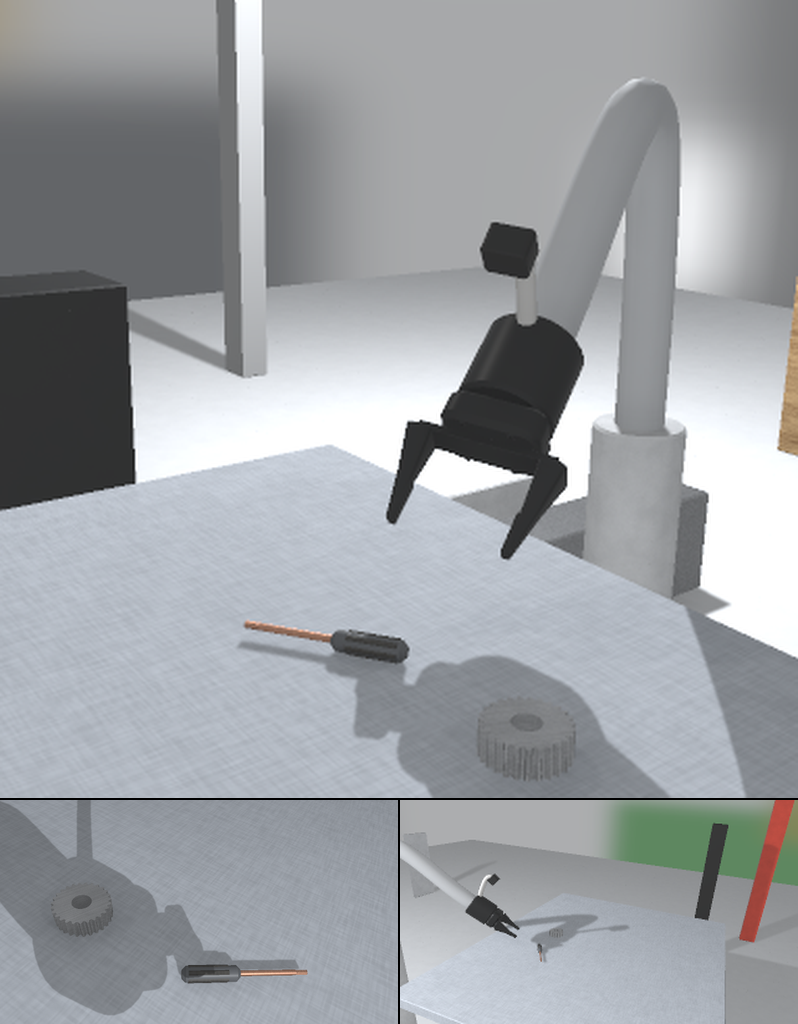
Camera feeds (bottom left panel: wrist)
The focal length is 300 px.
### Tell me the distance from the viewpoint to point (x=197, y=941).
Its depth is about 269 mm.

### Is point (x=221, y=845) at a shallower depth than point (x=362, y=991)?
no

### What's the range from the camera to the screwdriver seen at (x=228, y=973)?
Depth: 235 mm.

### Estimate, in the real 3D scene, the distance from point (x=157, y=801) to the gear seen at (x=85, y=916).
They're about 237 mm apart.

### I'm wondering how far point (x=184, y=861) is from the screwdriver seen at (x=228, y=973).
Approximately 154 mm.

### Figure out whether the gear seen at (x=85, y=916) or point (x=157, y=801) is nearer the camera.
Looks like the gear seen at (x=85, y=916).

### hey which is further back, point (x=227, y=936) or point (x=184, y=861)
Point (x=184, y=861) is the more distant one.

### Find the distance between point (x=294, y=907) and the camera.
About 312 mm from the camera.

